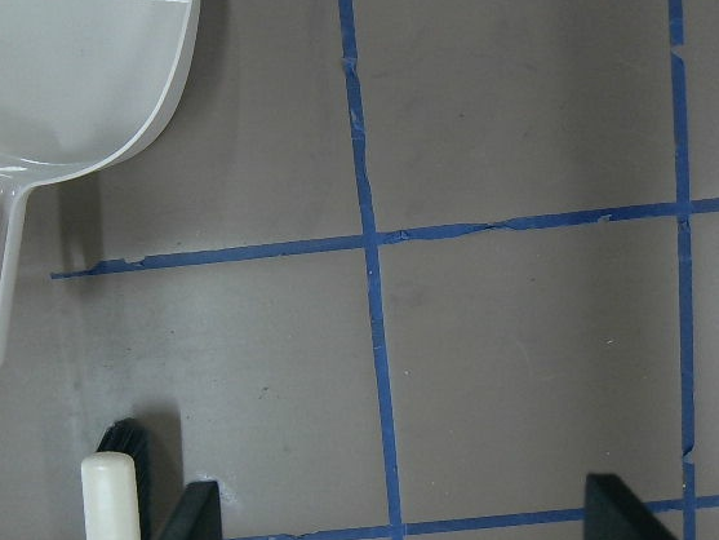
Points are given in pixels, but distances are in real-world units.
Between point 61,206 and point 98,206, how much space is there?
0.096 feet

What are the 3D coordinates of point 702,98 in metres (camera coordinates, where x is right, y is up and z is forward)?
(0.254, 0.126, 0.445)

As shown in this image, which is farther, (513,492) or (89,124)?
(513,492)

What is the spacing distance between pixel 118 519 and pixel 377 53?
0.391m

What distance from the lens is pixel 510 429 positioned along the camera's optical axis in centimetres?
47.9

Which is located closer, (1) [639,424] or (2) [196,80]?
(2) [196,80]

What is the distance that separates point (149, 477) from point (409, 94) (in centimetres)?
36.6

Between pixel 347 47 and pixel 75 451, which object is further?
pixel 75 451

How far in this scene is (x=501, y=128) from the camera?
44.9 centimetres

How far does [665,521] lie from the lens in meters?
0.487

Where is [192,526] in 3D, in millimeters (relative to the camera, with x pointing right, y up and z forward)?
(-34, -52, 121)

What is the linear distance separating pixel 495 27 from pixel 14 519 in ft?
1.795

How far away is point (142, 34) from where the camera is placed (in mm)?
440

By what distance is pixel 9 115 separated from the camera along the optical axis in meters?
0.450

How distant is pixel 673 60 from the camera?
442mm

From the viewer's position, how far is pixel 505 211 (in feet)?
1.500

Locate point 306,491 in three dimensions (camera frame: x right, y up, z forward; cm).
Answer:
(-4.3, -18.0, 48.7)

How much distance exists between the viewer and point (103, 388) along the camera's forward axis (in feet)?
1.567

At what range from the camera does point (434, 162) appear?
1.486 ft

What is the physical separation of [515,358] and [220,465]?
25.2 cm

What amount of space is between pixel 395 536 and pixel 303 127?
0.336 meters
